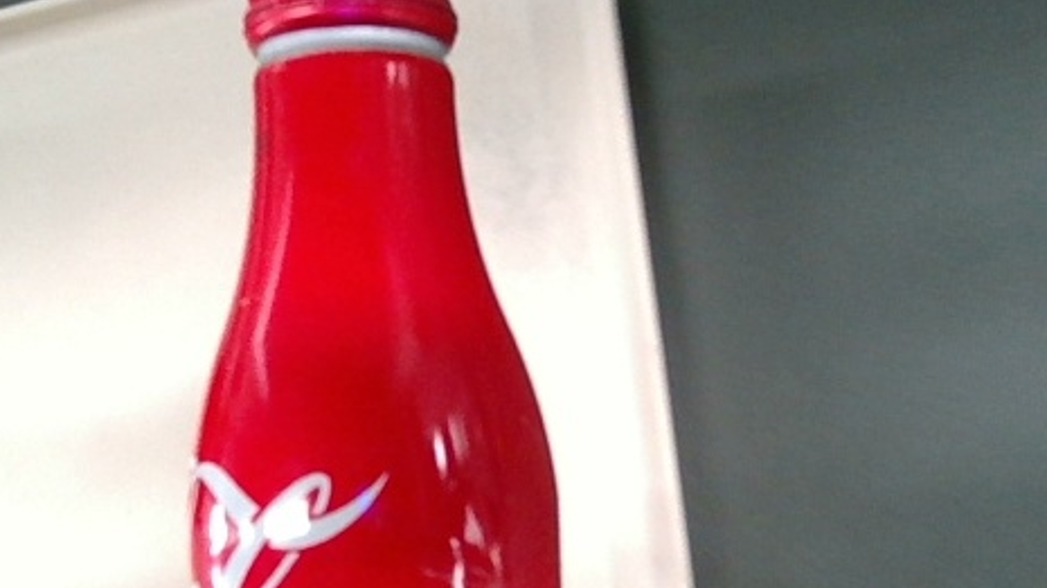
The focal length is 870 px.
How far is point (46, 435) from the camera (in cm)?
30.6
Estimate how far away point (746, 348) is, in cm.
25.4
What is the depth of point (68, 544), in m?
0.311
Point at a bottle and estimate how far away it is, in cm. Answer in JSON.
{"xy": [372, 499], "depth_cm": 10.6}
